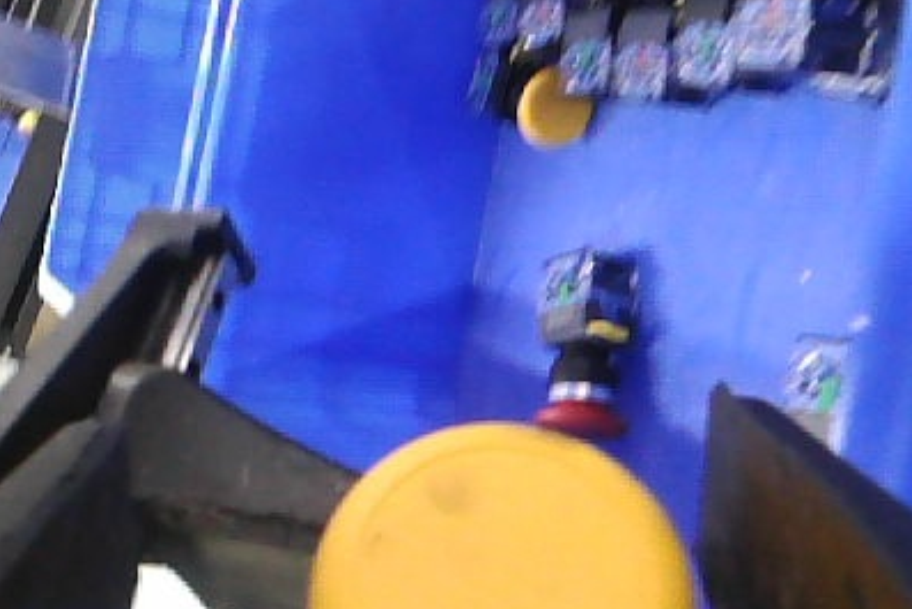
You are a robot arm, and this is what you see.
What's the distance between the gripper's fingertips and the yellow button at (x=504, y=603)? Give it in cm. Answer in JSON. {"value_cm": 1.3}
